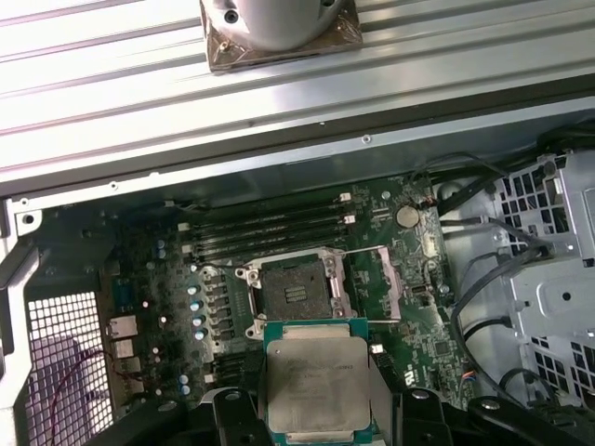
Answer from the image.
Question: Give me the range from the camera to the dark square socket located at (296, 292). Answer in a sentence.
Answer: From the look of it, the dark square socket located at (296, 292) is 0.335 metres from the camera.

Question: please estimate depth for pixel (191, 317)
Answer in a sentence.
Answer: In camera coordinates, pixel (191, 317) has a depth of 0.338 metres.

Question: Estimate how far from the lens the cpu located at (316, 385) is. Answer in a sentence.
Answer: The cpu located at (316, 385) has a depth from the camera of 0.156 metres.

